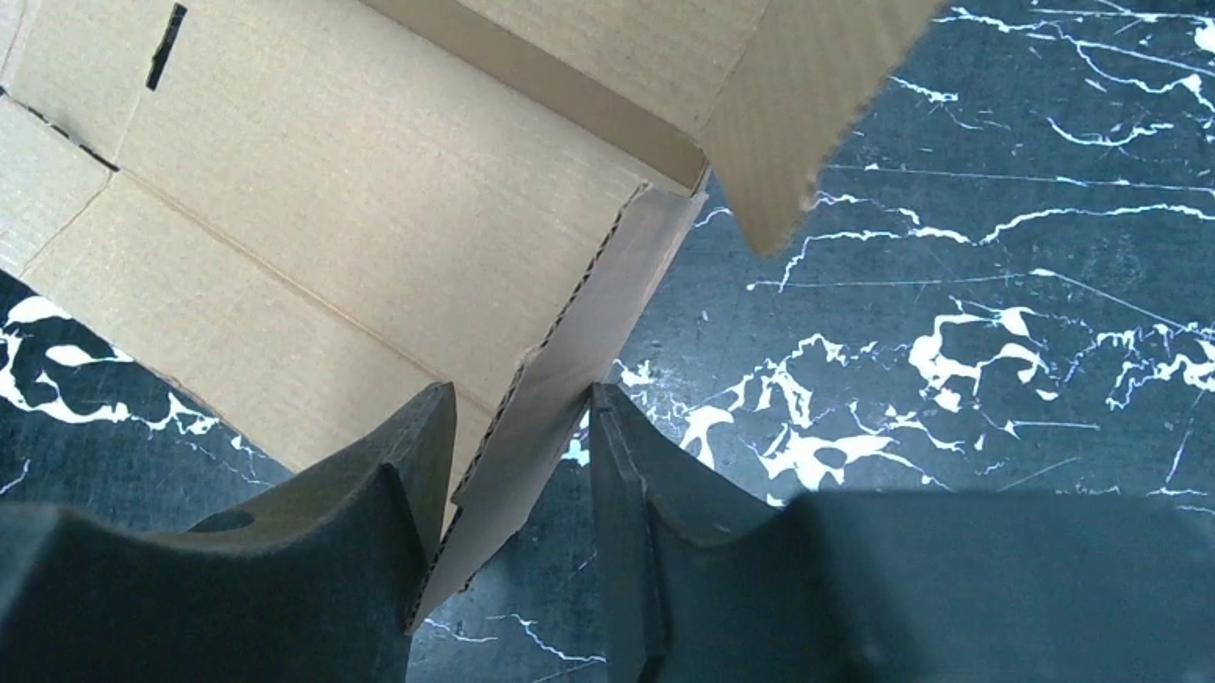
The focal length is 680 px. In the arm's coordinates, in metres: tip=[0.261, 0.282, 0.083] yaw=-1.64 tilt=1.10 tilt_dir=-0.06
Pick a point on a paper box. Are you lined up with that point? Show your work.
Paper box: pixel (337, 173)
Spot straight below the gripper: (528, 418)
Error right in the picture ≈ -0.054 m
Error up in the picture ≈ 0.068 m
Picture right, in the arm's axes = (cos(yaw), sin(yaw)) = (cos(-1.64), sin(-1.64)) = (-0.069, -0.998)
Picture up, in the arm's axes = (-sin(yaw), cos(yaw)) = (0.998, -0.069)
Move = error right × picture right + error up × picture up = -0.054 × (-0.069, -0.998) + 0.068 × (0.998, -0.069) = (0.072, 0.049) m
Goal = tip + move = (0.261, 0.282) + (0.072, 0.049) = (0.333, 0.331) m
Distance to move = √(0.072² + 0.049²) = 0.087 m
Lined up (within 0.02 m)? 0.087 ≥ 0.02, so no
